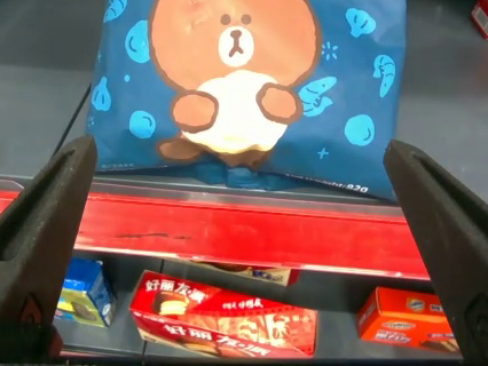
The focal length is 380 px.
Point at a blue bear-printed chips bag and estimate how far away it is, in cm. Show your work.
Position in the image: (250, 58)
Opposite edges: (99, 53), (398, 76)
Apparent size = √((398 - 99)² + (76 - 53)²) = 300 px
True size ≈ 16.3 cm
Distance from the camera = focal length × true size / apparent size = 380 × 16.3 / 300 = 20.6 cm
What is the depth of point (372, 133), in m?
0.20
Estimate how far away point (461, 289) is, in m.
0.08
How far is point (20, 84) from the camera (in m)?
0.31
